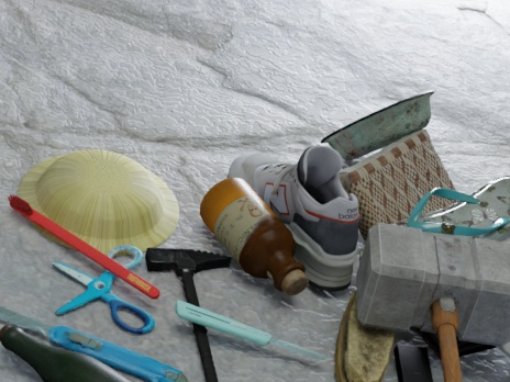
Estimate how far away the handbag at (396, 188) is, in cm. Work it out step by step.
Endpoints: (360, 227), (453, 183)
Physical size ≈ 12.6 cm
Apparent size = √((453 - 360)² + (227 - 183)²) = 103 px
Focal length ≈ 1010 px
Distance from the camera = focal length × physical size / apparent size = 1010 × 12.6 / 103 = 123.6 cm
